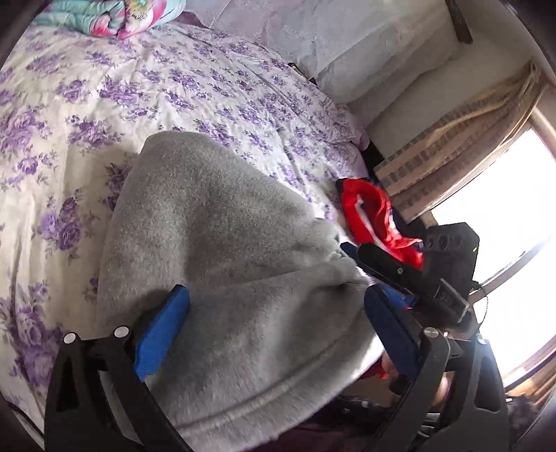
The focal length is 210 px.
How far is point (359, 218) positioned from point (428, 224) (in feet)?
2.422

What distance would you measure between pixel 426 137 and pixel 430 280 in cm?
83.9

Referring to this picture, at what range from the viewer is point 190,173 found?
13.2cm

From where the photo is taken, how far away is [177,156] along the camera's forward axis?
130 millimetres

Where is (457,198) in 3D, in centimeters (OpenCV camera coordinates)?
(93.9, -15.6, 80.3)

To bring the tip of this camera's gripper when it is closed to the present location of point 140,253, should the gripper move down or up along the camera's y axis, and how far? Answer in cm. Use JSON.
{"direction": "up", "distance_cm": 2.1}

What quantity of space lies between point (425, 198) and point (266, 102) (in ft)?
2.471

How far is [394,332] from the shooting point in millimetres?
75

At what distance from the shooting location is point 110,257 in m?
0.092

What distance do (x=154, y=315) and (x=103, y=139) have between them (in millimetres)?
180

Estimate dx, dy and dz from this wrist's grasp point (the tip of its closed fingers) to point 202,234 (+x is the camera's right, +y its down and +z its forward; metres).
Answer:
(-0.047, -0.031, 0.000)

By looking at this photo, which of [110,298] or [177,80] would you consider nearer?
[110,298]

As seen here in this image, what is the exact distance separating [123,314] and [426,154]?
0.989 meters

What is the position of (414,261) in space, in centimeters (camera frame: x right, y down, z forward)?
(38.4, 9.2, 50.0)

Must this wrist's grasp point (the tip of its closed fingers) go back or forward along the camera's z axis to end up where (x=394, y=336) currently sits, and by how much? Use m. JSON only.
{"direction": "back", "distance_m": 0.057}

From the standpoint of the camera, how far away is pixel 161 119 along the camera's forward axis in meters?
0.214

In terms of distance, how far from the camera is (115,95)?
168 millimetres

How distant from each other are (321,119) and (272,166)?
1.926ft

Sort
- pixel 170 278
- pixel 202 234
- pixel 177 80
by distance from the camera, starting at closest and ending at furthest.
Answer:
pixel 170 278
pixel 202 234
pixel 177 80

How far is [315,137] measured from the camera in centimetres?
69.6

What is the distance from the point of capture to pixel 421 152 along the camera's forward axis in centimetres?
69.7

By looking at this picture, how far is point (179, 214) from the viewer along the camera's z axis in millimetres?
124

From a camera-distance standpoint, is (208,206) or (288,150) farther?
(288,150)

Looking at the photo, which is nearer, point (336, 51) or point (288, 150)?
point (288, 150)

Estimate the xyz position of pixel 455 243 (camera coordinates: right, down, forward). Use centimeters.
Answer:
(19.4, 1.7, 17.1)

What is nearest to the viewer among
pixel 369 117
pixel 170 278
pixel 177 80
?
pixel 170 278

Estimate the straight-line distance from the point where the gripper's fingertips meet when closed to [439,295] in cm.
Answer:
13.6
